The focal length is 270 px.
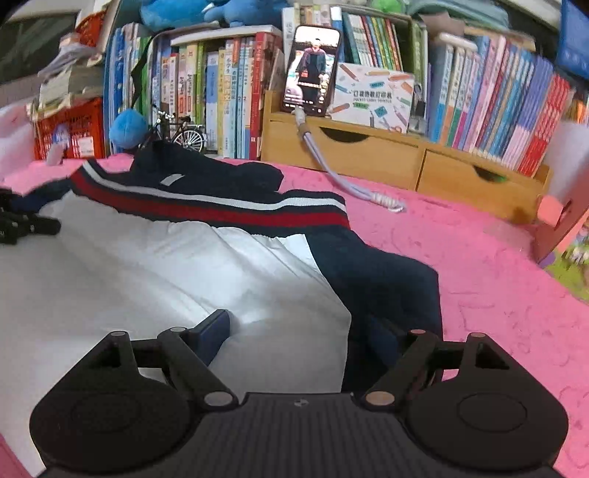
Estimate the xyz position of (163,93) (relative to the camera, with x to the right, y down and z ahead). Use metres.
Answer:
(-0.262, -0.308, 0.417)

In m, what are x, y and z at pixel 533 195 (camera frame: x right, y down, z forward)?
(0.387, -0.098, 0.327)

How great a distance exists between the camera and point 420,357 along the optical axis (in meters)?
0.074

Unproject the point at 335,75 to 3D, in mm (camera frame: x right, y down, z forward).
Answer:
(53, -268, 350)

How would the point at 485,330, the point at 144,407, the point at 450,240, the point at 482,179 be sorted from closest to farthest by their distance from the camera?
the point at 144,407
the point at 485,330
the point at 450,240
the point at 482,179

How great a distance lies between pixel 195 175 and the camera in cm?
26.9

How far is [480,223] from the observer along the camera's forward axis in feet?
1.099

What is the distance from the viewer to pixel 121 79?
14.78 inches

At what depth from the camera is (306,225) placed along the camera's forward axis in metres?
0.199

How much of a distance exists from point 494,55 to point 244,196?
0.438m

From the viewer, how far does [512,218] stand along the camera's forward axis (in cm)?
35.5

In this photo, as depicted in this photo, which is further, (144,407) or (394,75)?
(394,75)

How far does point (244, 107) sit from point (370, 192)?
0.864 ft

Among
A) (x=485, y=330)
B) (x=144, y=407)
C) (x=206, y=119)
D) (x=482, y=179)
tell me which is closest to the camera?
(x=144, y=407)

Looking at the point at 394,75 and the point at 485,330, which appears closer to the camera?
the point at 485,330

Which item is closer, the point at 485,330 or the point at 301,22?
the point at 485,330

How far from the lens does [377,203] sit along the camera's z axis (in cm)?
34.3

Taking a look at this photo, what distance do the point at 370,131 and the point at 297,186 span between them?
13.7 centimetres

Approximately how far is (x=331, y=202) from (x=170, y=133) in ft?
1.314

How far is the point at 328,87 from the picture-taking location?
1.253 ft

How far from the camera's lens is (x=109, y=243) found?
18.8cm

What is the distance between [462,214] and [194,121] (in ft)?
1.581
